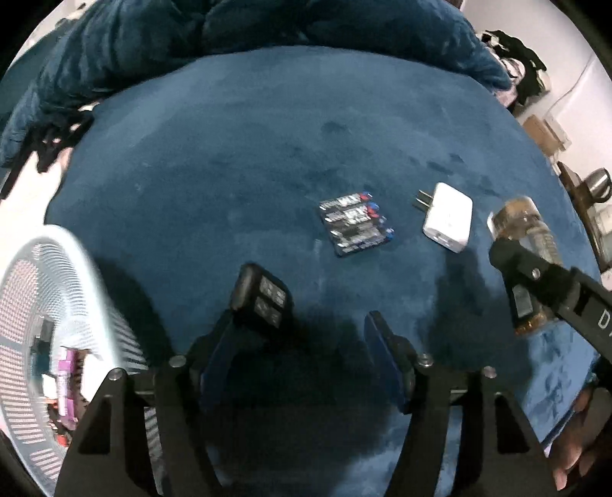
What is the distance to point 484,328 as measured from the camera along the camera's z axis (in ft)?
0.510

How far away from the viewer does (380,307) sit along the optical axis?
163mm

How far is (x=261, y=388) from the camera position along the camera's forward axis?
13.6 cm

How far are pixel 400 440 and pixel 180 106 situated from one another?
0.460 metres

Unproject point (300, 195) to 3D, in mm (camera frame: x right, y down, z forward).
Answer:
(-5, -51, 198)

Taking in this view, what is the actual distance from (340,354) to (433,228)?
0.412 feet

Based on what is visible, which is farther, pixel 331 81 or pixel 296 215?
pixel 331 81

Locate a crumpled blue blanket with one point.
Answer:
(191,42)

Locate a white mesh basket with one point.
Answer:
(50, 275)

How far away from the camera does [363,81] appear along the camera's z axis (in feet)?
1.004

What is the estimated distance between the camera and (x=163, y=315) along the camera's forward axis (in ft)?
0.488

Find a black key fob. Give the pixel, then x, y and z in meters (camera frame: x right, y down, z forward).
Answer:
[262, 298], at (-0.022, 0.022, 0.116)

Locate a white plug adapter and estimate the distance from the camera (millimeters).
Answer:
(448, 222), 179 millimeters

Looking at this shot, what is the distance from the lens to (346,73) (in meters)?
0.317

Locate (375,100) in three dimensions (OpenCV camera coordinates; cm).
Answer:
(10.2, -22.7, 27.9)

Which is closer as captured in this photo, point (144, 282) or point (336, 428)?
point (336, 428)

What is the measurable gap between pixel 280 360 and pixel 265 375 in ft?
0.048

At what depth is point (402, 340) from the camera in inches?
3.50

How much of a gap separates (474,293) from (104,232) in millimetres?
357

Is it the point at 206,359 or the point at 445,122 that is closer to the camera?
the point at 206,359

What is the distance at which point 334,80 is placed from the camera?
0.299 metres
